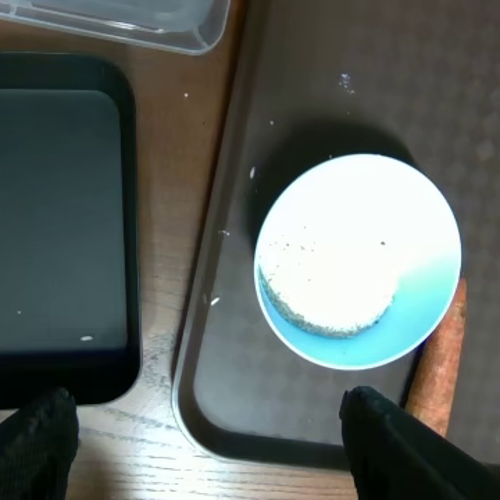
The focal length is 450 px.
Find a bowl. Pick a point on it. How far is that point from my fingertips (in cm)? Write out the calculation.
Where the fingertips would meet: at (200, 410), depth ≈ 9.5 cm
Bowl: at (361, 207), depth ≈ 28.2 cm
Forward = object depth − fingertip depth = 28.2 − 9.5 = 18.7 cm
Right of the fingertips ≈ 9.9 cm
Down from the fingertips ≈ -6.1 cm
Straight-line distance = √(forward² + right² + down²) = √(18.7² + 9.9² + (-6.1)²) = 22.0 cm
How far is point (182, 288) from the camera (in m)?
0.289
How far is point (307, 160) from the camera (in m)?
0.285
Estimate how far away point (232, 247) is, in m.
0.287
